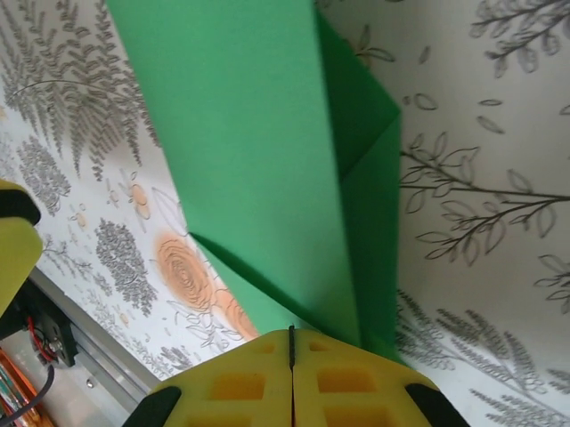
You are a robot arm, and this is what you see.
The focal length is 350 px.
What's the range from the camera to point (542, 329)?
Around 8.0 centimeters.
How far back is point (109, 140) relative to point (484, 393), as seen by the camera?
Around 6.8 centimeters deeper.
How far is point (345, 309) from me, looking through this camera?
I'd estimate 7.9 centimeters.
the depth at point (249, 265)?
10.1 centimeters or so.
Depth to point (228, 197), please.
It's about 9.2 centimeters away.
